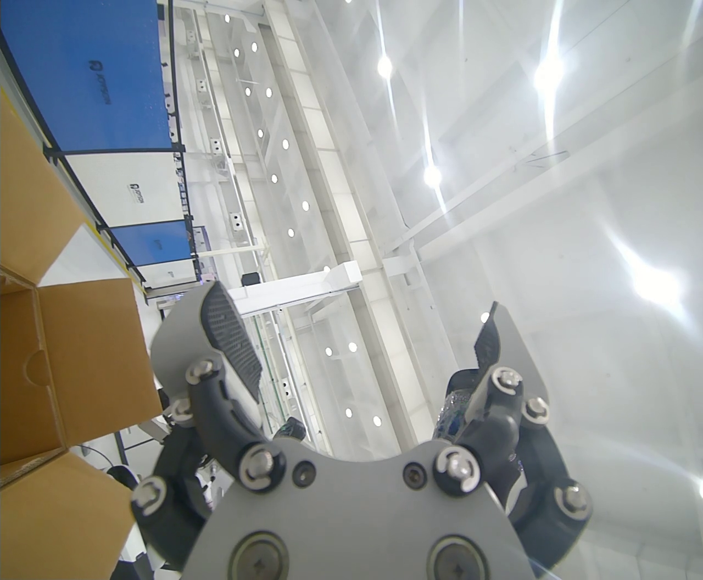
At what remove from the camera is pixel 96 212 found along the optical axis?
290.0 cm

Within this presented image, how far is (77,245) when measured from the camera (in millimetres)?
2578

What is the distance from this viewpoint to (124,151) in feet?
7.606

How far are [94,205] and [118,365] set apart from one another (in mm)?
3744

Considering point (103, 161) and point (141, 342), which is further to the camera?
point (103, 161)

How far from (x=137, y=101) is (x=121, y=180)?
40.55 inches

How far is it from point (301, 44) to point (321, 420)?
10043mm

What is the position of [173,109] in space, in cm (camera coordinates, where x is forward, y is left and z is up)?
(214.8, 161.0, 155.8)

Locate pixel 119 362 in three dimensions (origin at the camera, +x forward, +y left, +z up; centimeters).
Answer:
(37.5, 36.0, -10.9)

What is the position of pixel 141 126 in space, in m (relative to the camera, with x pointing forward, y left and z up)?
(2.157, 1.908, 1.428)

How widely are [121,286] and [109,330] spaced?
0.070 m

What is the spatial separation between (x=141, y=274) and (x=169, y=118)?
3.399m

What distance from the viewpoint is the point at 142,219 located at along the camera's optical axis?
3261 mm

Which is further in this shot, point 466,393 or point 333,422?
point 333,422

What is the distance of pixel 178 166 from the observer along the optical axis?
8.791ft

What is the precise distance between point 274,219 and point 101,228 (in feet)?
15.568

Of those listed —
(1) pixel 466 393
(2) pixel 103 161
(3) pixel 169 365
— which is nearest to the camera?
(3) pixel 169 365

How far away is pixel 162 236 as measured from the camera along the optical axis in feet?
12.255

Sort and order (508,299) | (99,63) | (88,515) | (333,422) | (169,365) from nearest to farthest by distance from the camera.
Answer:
(169,365) → (88,515) → (99,63) → (508,299) → (333,422)

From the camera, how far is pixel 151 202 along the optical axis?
3.050m

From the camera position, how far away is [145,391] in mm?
387

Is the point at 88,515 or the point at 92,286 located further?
the point at 92,286

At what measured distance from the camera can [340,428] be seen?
7569 mm
